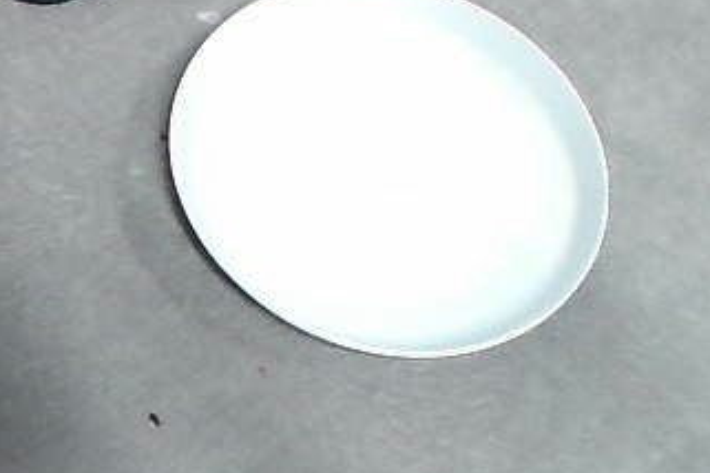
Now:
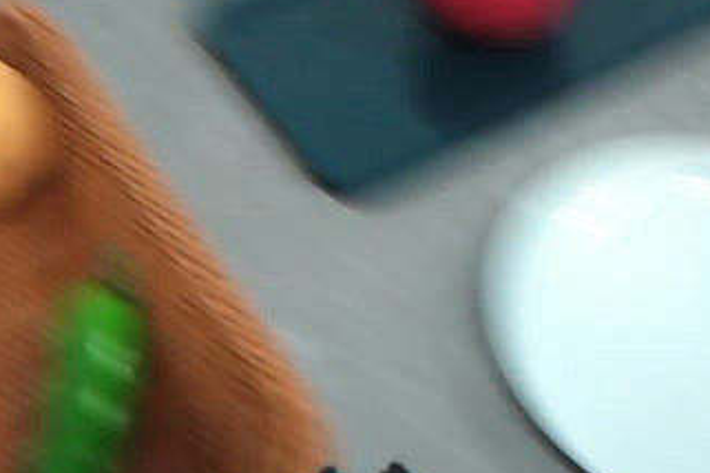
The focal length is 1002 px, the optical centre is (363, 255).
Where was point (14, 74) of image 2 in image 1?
out of view
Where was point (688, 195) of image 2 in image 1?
[377, 29]
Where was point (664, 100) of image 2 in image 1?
out of view
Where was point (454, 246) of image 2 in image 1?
[140, 62]
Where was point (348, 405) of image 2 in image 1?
[12, 219]
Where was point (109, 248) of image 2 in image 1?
out of view
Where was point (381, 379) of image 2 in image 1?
[50, 194]
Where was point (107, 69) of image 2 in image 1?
out of view
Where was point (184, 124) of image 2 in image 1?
out of view
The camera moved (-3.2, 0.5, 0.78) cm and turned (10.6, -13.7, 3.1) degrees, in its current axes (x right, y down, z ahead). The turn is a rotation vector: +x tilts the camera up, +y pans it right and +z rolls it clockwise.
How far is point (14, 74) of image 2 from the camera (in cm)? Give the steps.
Match in image 1: out of view, so can't triangulate
Depth by eye ≈ 43.7 cm
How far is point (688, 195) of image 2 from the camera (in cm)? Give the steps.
Match in image 1: (377, 29)
Lens distortion: small
With the camera's turn undone = (377, 29) rotated by (-10.6, 13.7, -3.1) degrees = (612, 208)
Disparity in x = 612 - 688 = -76 px
Pixels from centre = 612 - 363 = 249 px
Depth = (focal length * move right - pixels from centre * move ahead) / disparity = (1002 * (-3.2) - 249 * 0.78) / (-76) = (-3206.4 - 194.22) / (-76) = -3400.62 / (-76) = 44.7 cm
